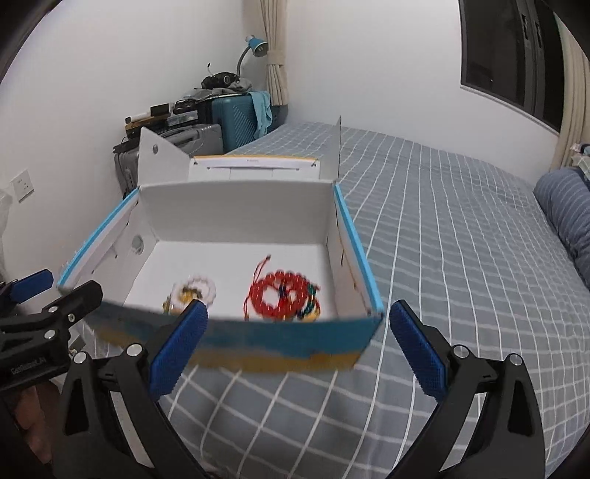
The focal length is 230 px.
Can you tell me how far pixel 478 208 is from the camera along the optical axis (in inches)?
23.30

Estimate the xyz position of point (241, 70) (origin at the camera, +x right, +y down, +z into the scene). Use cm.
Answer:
(-37.2, -105.5, 109.1)

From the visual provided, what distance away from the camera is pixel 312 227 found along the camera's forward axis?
37.2cm

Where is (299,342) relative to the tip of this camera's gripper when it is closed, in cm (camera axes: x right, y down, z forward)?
(-0.2, 4.5, 3.8)

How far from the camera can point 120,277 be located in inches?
10.29

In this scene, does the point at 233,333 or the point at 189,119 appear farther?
the point at 189,119

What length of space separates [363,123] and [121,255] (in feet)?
3.99

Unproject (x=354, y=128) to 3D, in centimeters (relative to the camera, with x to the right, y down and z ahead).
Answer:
(29.0, -60.3, 110.3)

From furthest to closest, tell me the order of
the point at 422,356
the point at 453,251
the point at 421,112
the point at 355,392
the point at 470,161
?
the point at 421,112 → the point at 470,161 → the point at 453,251 → the point at 355,392 → the point at 422,356

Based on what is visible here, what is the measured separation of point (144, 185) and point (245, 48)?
4.282ft

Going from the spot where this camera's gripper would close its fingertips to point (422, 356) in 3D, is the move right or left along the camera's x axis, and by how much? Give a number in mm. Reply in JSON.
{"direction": "right", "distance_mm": 46}

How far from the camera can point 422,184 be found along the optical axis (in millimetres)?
694

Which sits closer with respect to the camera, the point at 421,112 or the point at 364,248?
the point at 364,248

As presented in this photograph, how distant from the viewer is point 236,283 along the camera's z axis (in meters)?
0.32

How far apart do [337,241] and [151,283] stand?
29.5 centimetres

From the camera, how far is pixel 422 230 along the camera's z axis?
45.5 cm

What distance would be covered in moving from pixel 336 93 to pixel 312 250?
1.07 meters

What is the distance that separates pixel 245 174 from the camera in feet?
1.77

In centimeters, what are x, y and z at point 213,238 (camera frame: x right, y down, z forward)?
(-15.4, -0.1, 38.1)

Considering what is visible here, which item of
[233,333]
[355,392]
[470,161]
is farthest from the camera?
[470,161]

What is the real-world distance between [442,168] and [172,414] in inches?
44.01

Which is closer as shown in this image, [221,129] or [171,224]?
[171,224]

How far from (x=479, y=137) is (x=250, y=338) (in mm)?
1320

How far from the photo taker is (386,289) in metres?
0.31

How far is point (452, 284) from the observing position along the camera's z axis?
31.8 cm

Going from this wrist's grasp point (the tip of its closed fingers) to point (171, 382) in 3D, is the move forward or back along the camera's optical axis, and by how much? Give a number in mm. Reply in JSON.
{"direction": "back", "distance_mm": 67}

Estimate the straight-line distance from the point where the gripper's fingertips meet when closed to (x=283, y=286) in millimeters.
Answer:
180
